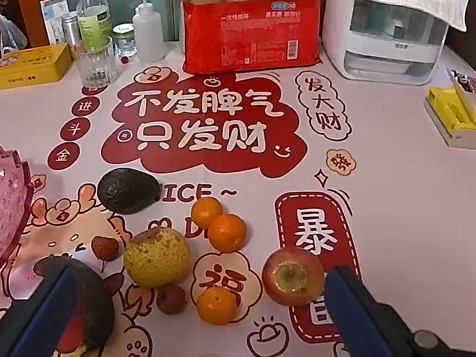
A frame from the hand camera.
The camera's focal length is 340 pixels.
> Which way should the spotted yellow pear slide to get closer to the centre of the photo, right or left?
right
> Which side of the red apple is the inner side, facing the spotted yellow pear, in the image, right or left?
left
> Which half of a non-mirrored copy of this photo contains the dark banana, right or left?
left
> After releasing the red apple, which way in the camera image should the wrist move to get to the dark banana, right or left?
left
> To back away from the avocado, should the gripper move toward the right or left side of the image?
right
